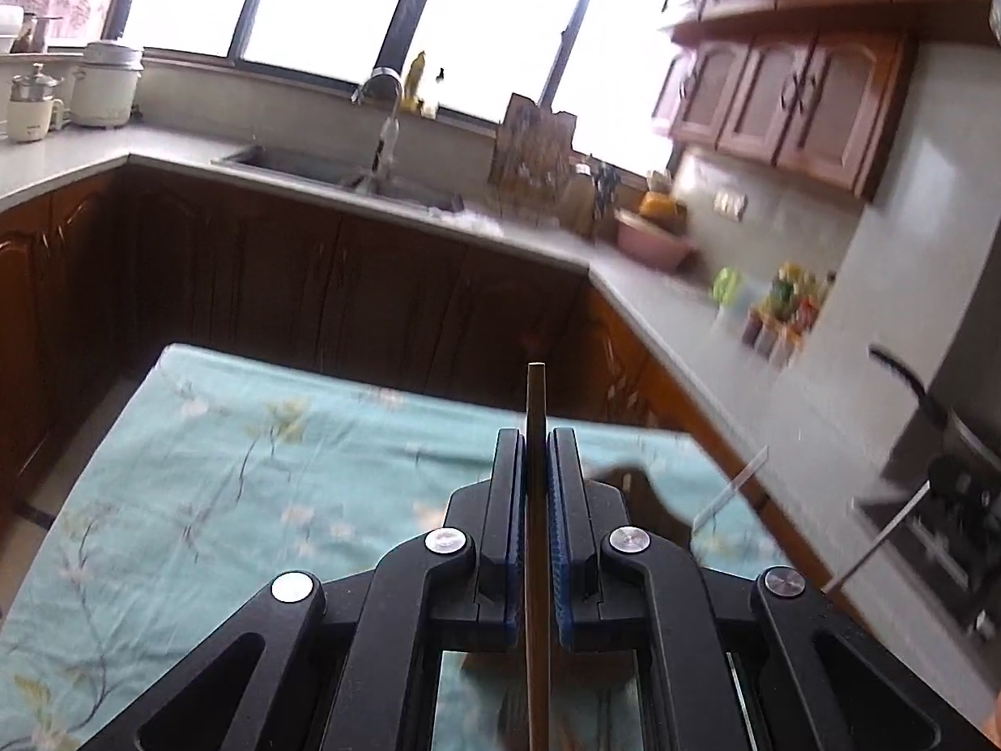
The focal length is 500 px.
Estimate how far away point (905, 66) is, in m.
0.825
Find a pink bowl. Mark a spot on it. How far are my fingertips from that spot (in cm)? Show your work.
Where the fingertips would meet: pixel (534, 447), depth ~ 13.1 cm
Pink bowl: pixel (651, 246), depth ~ 184.3 cm
Forward = object depth - fingertip depth = 184.3 - 13.1 = 171.2 cm
Right of the fingertips ~ 43.8 cm
Down from the fingertips ~ -29.7 cm
Distance = sqrt(forward**2 + right**2 + down**2) = sqrt(171.2**2 + 43.8**2 + (-29.7)**2) = 179.2 cm
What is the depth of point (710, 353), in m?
1.117
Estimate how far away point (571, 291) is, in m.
1.571
